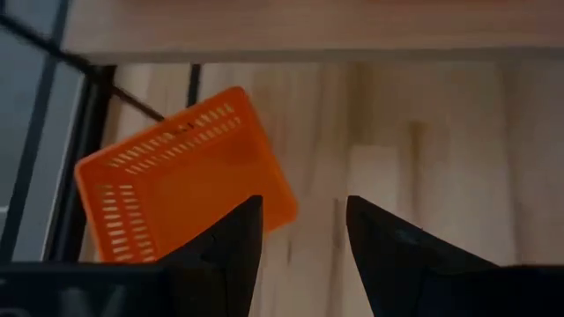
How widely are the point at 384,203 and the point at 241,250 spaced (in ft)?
0.67

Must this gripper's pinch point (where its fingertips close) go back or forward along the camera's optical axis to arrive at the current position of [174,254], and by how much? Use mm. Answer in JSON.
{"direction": "back", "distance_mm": 47}

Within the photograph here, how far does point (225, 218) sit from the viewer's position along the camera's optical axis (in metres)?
0.08

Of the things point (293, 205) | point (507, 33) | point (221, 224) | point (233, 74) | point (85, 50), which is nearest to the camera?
point (221, 224)

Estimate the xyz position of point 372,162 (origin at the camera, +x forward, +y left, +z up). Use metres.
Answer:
(0.254, -0.079, -0.001)

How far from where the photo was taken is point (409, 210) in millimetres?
243

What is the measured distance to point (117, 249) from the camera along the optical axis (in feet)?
0.75

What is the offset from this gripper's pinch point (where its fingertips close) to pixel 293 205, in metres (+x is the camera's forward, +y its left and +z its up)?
(0.105, 0.002, -0.014)

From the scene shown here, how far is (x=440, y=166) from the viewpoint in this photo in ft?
0.81

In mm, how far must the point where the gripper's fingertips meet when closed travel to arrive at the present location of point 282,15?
91

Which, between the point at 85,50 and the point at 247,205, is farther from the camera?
the point at 85,50

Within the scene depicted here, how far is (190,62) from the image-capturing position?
0.14 metres

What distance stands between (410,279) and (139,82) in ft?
1.02

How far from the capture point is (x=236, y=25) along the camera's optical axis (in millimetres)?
135

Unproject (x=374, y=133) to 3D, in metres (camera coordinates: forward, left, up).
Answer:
(0.259, -0.082, 0.025)

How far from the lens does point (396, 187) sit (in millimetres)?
248

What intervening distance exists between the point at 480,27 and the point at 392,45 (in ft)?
0.12

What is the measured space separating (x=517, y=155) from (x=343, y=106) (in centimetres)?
15.5

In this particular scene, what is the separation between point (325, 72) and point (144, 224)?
0.22 m

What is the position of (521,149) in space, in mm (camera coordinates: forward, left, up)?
(244, -205, 10)

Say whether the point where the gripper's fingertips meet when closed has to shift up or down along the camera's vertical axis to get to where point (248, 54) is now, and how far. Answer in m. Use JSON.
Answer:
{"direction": "up", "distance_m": 0.069}

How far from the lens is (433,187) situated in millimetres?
245

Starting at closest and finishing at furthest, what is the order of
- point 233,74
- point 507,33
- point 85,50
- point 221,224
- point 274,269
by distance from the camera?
point 221,224 < point 507,33 < point 85,50 < point 274,269 < point 233,74

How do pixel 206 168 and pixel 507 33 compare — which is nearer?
pixel 507 33

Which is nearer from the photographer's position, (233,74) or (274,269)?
(274,269)

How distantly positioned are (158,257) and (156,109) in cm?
14.3

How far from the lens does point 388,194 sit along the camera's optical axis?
24.7cm
